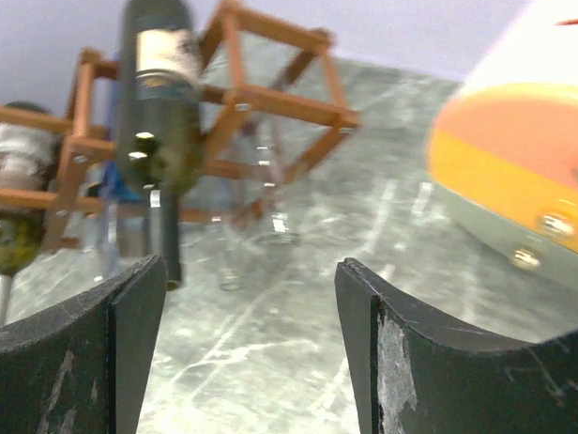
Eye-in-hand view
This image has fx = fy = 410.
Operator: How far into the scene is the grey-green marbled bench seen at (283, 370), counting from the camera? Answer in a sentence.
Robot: The grey-green marbled bench seen at (283, 370) sits about 45.2 cm away.
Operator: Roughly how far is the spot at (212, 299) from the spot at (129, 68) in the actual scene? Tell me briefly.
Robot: Best guess: 28.8 cm.
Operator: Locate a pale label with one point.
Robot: (167, 52)
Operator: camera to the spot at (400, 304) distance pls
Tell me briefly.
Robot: About 9.7 cm from the camera.
